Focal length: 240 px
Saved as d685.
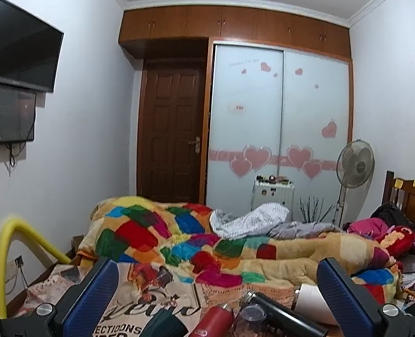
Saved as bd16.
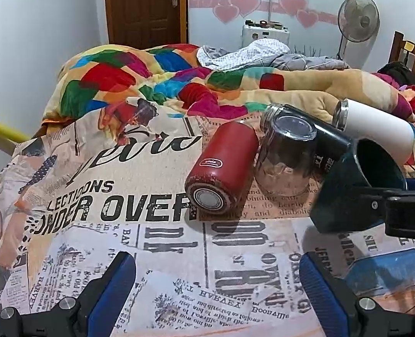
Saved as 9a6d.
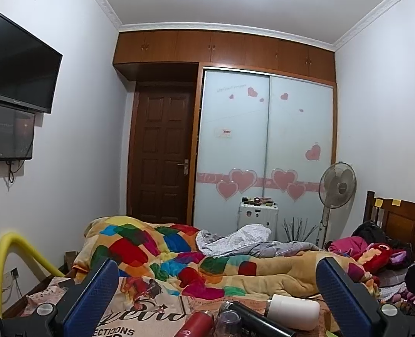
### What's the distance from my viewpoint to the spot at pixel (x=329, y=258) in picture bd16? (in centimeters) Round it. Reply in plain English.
Roughly 22 centimeters.

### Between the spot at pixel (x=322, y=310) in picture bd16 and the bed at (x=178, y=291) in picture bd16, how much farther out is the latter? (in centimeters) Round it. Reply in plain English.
Approximately 12 centimeters.

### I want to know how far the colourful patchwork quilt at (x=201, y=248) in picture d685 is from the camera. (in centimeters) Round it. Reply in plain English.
Estimated at 95 centimeters.

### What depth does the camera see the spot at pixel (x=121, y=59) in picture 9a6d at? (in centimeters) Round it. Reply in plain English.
241 centimeters or so.

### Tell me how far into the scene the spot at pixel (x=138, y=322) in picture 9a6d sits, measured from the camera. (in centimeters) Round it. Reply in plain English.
The depth is 51 centimeters.

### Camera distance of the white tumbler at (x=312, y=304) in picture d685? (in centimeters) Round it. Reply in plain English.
I'd estimate 41 centimeters.

